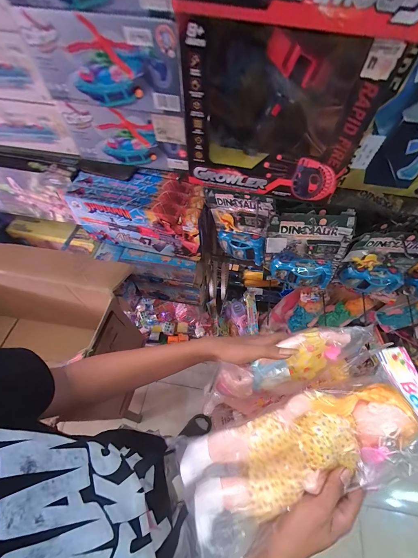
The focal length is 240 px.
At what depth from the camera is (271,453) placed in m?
0.29

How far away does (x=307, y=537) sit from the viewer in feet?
0.86

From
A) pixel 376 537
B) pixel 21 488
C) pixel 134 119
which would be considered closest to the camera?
pixel 21 488

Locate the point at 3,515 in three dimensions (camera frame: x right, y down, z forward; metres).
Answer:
(-0.168, 0.195, 0.201)

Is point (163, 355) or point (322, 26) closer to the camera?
point (322, 26)

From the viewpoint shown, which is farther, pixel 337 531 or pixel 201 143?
pixel 201 143

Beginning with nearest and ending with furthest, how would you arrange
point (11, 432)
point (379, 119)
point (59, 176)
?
point (11, 432) → point (379, 119) → point (59, 176)

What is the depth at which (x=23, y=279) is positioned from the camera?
65.1cm

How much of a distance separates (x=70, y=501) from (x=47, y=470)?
42 mm

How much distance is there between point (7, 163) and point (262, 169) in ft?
2.63

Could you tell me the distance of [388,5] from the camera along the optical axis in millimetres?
222

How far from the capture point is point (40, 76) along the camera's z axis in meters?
0.40

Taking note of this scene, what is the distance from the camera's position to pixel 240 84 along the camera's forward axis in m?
0.43

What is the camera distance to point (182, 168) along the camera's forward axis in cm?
44.4

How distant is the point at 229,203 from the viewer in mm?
640

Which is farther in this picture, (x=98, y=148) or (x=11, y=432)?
(x=98, y=148)

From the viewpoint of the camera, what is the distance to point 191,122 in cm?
36.6

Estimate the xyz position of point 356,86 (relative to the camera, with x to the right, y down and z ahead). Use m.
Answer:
(0.174, -0.225, 0.285)

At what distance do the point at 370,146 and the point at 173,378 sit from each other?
1.40 metres

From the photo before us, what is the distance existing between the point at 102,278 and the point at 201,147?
41.1 centimetres

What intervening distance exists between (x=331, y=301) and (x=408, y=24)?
34.46 inches

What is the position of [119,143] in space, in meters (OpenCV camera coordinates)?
(-0.152, -0.232, 0.438)

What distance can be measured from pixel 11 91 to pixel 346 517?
0.78 m
